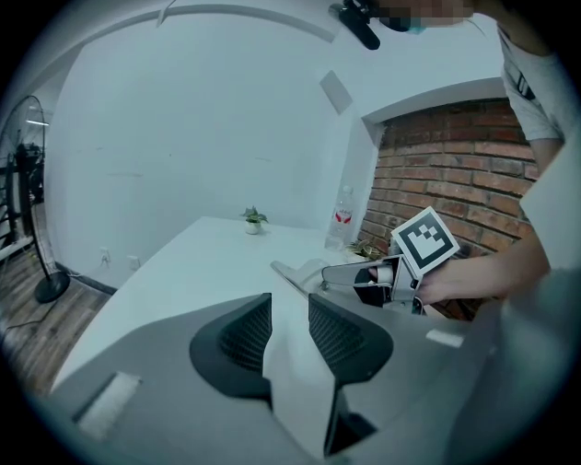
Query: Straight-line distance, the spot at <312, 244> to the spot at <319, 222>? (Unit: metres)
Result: 0.332 m
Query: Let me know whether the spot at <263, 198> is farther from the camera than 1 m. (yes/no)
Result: no
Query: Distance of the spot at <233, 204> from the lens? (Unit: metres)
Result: 0.660 m
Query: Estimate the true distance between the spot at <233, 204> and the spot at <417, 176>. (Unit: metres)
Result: 0.848 m
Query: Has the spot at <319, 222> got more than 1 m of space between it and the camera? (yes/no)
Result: no
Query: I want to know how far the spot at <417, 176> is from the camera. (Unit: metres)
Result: 0.427 m
